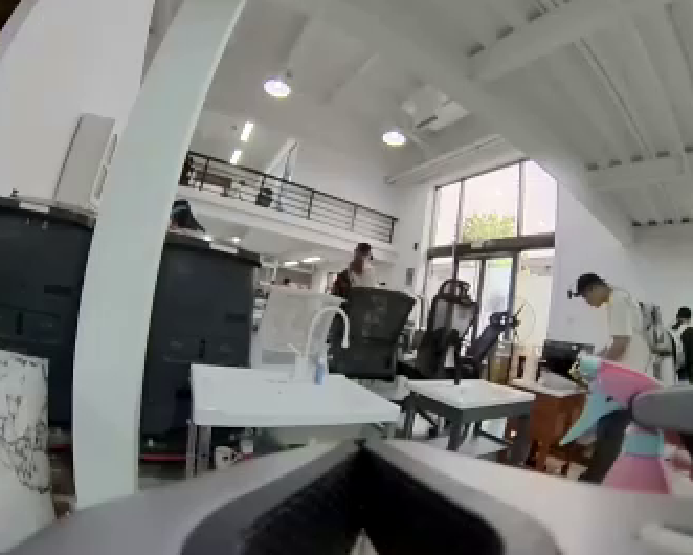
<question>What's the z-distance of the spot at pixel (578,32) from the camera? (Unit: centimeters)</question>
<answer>~115.9 cm</answer>
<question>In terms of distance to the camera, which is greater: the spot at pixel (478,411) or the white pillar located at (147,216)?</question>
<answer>the spot at pixel (478,411)</answer>
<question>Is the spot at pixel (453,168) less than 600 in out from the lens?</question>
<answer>yep</answer>
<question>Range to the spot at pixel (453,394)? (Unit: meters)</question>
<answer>~1.538 m</answer>
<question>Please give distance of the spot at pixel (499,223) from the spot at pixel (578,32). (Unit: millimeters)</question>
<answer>~5014 mm</answer>
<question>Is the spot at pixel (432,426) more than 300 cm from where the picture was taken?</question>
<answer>nope</answer>
